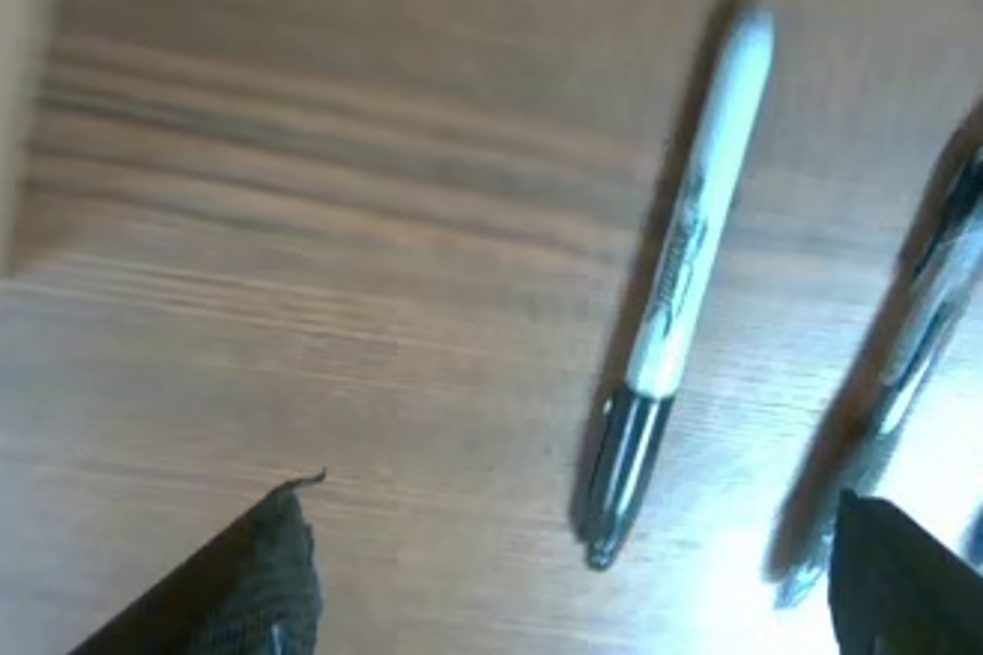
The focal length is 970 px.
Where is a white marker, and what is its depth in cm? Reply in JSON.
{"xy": [718, 151], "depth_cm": 20.8}
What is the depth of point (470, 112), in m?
0.21
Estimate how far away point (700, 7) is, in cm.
21.0
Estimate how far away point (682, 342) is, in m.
0.22
